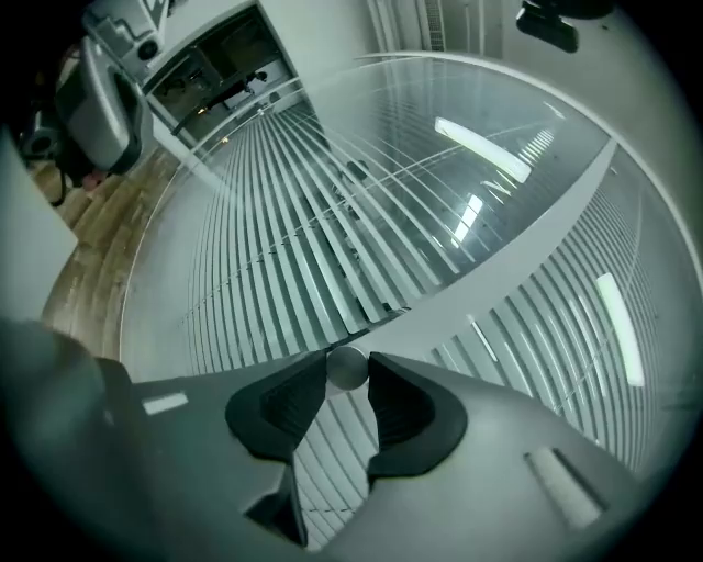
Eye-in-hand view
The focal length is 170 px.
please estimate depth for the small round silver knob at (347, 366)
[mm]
About 104 millimeters.
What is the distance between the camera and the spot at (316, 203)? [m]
About 0.233 meters.
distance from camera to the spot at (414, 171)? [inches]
About 8.1 inches.
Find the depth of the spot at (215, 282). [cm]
About 24.0 centimeters.
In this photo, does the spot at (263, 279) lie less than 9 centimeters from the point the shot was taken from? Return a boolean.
False
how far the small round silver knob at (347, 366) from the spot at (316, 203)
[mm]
About 219 millimeters.
